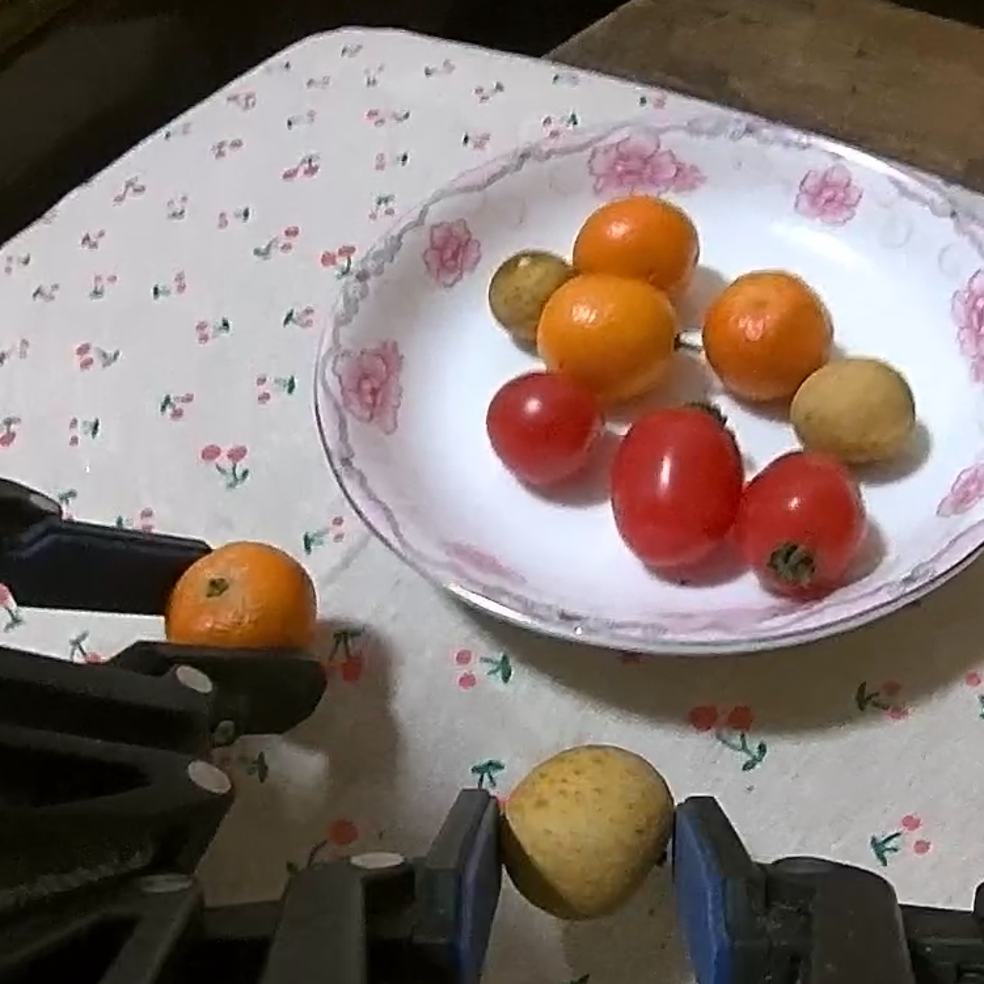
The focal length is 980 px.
**Would the camera flash's light be weaker by the time it reached the small tan fruit at (583, 830) than at the red oval tomato at (540, 416)?
1: no
2: yes**
1: no

**Does the small tan fruit at (583, 830) fail to be farther from the camera than the red oval tomato at (540, 416)?
1: yes
2: no**
1: yes

**Say someone nudges the white floral plate at (917, 286) straight away from the middle of the picture. Would it slide right or left?
1: left
2: right**
2: right

**Suppose the arm on whichever side of the frame is closer handles the white floral plate at (917, 286). Is that the left-side arm?
1: yes
2: no**
2: no

